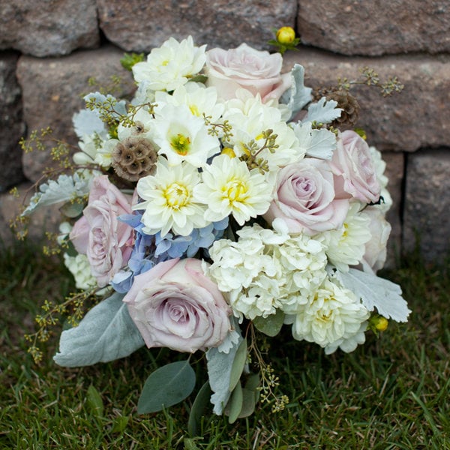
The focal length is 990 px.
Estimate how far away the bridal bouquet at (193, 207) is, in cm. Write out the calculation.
Endpoints: (22, 215), (386, 215)
Physical size: about 25.1 cm
Apparent size = 386 - 22 = 364 px
Distance = focal length * physical size / apparent size = 990 * 25.1 / 364 = 68.3 cm
